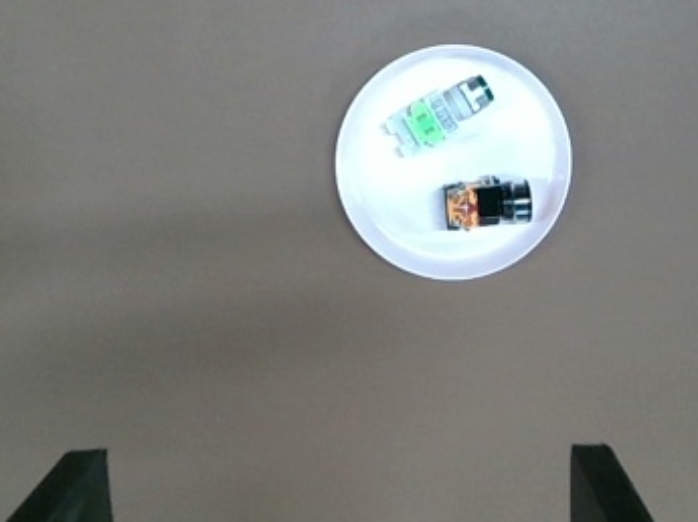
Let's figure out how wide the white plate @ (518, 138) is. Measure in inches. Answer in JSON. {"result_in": 7.2}
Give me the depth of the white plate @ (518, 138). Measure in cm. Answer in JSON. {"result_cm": 62.0}
